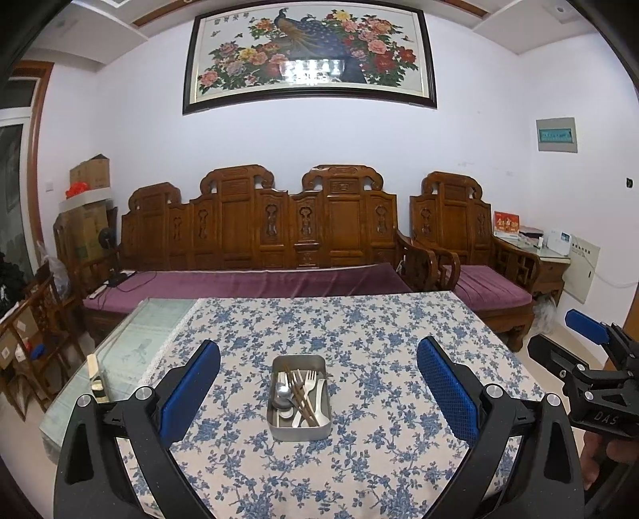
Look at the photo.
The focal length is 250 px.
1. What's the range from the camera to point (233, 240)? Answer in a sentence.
Point (233, 240) sits about 1.53 meters away.
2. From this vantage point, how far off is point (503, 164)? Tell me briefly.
About 1.41 meters from the camera.
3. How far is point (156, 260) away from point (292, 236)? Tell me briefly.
1.05 meters or so.
